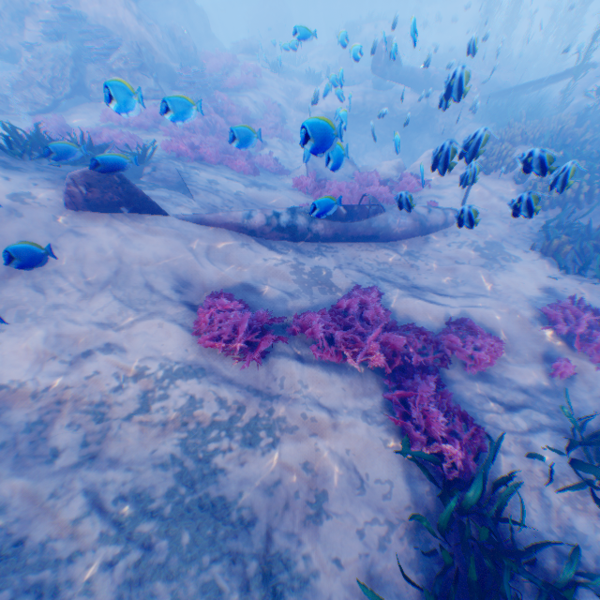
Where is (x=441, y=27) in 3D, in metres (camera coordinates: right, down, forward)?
(19.43, -37.50, 41.31)

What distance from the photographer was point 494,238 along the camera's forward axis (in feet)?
29.3

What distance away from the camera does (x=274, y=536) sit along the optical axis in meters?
3.79

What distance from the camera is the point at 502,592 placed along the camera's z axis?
356cm

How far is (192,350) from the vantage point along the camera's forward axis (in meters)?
5.06

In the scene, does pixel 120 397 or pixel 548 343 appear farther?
pixel 548 343

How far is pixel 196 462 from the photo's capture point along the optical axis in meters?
4.12

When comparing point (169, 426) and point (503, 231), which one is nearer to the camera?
point (169, 426)

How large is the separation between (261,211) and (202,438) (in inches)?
210

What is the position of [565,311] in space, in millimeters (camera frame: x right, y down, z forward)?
(5489, 242, 6195)

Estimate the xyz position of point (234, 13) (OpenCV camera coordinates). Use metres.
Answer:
(-10.37, -45.59, 47.75)

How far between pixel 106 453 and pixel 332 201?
4546 mm

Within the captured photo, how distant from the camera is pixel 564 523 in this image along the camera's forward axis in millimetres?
4055

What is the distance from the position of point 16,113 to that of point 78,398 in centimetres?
1537

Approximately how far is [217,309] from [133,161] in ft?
10.8

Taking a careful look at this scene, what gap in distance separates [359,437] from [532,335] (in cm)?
445

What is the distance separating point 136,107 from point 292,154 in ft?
43.6

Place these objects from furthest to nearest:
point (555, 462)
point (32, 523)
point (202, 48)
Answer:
point (202, 48)
point (555, 462)
point (32, 523)

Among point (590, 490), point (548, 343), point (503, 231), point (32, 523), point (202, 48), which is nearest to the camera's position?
point (32, 523)

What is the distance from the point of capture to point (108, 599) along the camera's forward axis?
3.21m

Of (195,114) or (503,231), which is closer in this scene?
(195,114)

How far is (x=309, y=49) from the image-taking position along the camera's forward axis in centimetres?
3409

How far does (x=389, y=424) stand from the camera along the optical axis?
4.94 meters
